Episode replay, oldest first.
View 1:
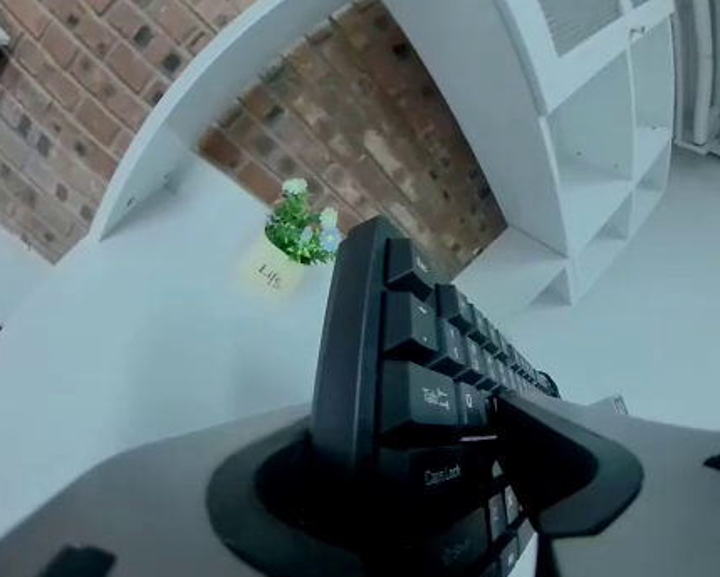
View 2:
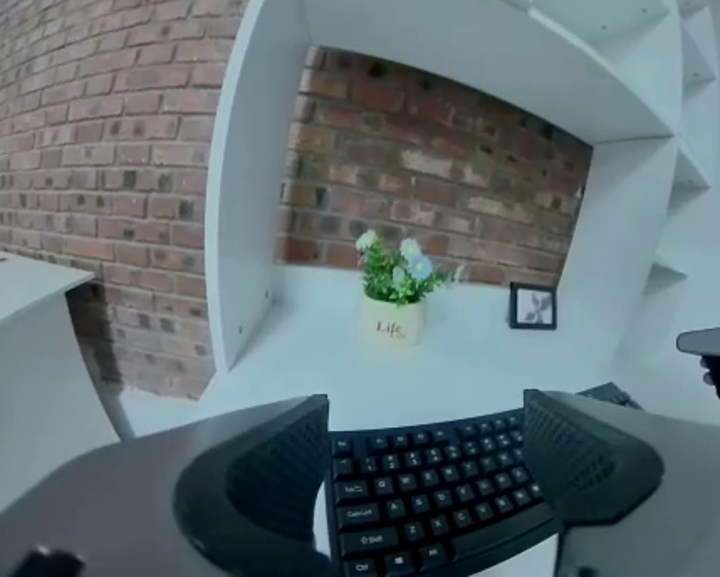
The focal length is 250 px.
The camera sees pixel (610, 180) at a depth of 36.9 centimeters.
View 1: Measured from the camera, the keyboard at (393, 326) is 8.5 centimeters away.
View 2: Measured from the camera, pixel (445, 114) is 47.0 centimeters away.
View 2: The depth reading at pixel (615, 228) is 36.7 centimeters.
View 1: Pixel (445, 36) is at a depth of 27.6 centimeters.
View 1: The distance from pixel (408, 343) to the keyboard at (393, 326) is 0.8 centimeters.
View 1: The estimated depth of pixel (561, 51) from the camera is 18.8 centimeters.
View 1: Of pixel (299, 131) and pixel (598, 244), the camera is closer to pixel (299, 131).
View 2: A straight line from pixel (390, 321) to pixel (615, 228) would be 53.4 centimeters long.
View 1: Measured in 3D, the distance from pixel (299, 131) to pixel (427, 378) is 55.0 centimeters.
